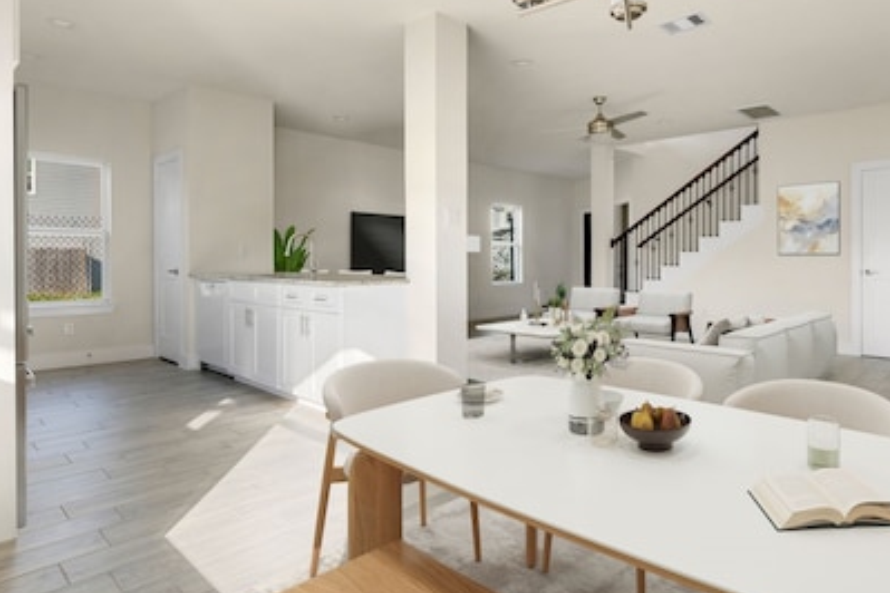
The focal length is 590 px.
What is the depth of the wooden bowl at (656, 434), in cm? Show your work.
Edge pixels: (619, 424), (691, 423)
Actual size ≈ 16.7 cm
Size in the image = √((691 - 619)² + (424 - 423)²) = 72 px
Distance = focal length × actual size / size in the image = 590 × 16.7 / 72 = 136.8 cm
